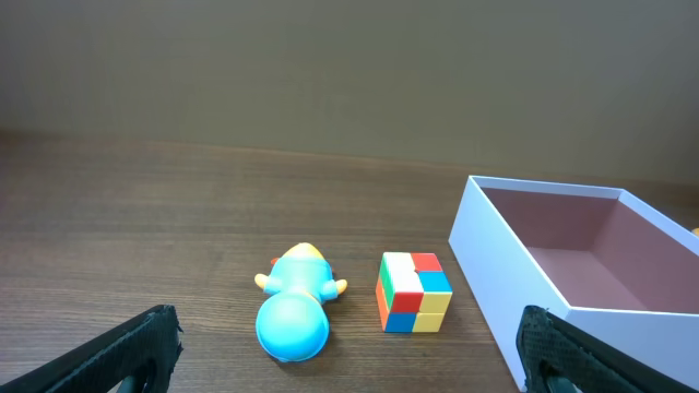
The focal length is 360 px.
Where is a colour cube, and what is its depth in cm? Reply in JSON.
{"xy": [413, 288], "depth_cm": 28.2}
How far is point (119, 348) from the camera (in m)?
0.072
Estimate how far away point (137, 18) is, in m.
0.506
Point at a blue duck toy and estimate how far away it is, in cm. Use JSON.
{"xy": [292, 326], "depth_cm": 24.7}
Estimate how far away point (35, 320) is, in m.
0.273
